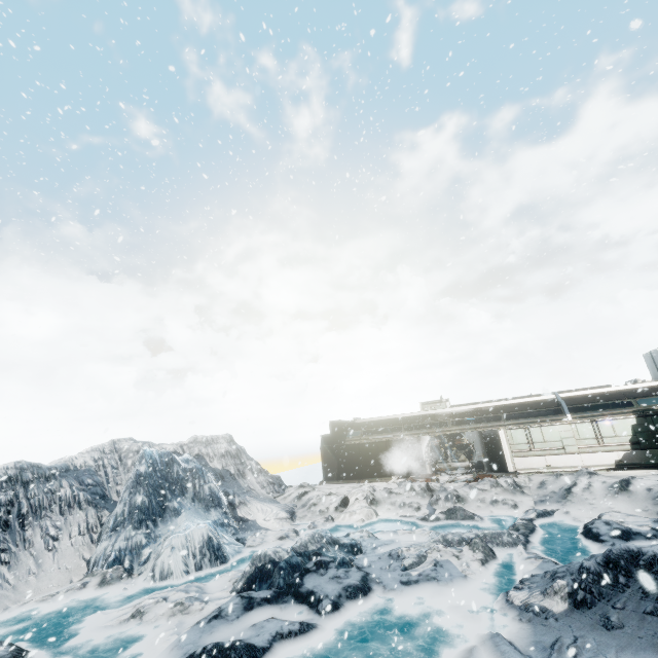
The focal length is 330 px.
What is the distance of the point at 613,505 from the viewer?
14953 mm

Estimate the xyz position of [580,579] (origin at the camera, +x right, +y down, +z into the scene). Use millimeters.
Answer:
(6113, 6088, 8000)

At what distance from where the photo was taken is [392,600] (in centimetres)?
976

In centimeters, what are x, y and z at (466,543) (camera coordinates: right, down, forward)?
(527, 823, 1262)

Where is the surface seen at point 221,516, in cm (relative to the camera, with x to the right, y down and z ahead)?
(-602, 1052, 1844)

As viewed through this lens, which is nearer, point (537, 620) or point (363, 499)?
point (537, 620)

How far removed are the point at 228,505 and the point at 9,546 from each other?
9809mm

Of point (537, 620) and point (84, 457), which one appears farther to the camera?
point (84, 457)

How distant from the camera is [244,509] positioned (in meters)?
20.4

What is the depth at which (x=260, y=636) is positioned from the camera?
8352 millimetres

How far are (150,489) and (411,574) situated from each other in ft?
48.1

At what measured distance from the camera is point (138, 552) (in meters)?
14.9

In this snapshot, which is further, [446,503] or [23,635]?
[446,503]

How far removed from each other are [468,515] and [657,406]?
13.3m

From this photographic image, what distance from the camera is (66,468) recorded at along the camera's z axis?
62.7ft

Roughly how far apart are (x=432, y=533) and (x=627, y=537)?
6.94 m

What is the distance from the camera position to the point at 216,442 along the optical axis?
25.8 meters

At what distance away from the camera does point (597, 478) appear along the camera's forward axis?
17.0 metres

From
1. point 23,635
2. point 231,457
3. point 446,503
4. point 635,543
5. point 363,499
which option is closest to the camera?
point 23,635

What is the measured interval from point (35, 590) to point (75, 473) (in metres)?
7.25

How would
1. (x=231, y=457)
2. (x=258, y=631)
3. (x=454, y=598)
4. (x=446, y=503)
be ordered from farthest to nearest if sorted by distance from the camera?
(x=231, y=457) → (x=446, y=503) → (x=454, y=598) → (x=258, y=631)

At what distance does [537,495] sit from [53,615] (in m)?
21.9

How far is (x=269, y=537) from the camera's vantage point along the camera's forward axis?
55.1ft
